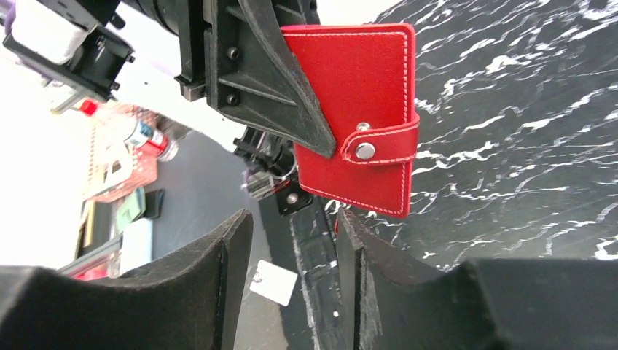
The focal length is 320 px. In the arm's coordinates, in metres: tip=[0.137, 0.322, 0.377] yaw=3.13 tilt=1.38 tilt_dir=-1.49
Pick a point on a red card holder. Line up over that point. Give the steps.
Red card holder: at (365, 87)
Spot straight below the gripper: (423, 298)
Offset right in the image ≈ 0.043 m, ignoring height (the point only appears left of the landing spot because of the viewpoint)
Offset up in the image ≈ 0.056 m
Image right, in the arm's axes = (cos(yaw), sin(yaw)) = (cos(3.13), sin(3.13)) = (-1.000, 0.012)
Image up, in the arm's axes = (-sin(yaw), cos(yaw)) = (-0.012, -1.000)
Move = offset right · image right + offset up · image up = 0.043 · (-1.000, 0.012) + 0.056 · (-0.012, -1.000) = (-0.044, -0.055) m
Goal = tip + move = (0.137, 0.322) + (-0.044, -0.055) = (0.093, 0.267) m
Length of the move = √((-0.044)² + (-0.055)²) = 0.070 m
Lined up before moving (within 0.02 m)? 0.070 ≥ 0.02, so no
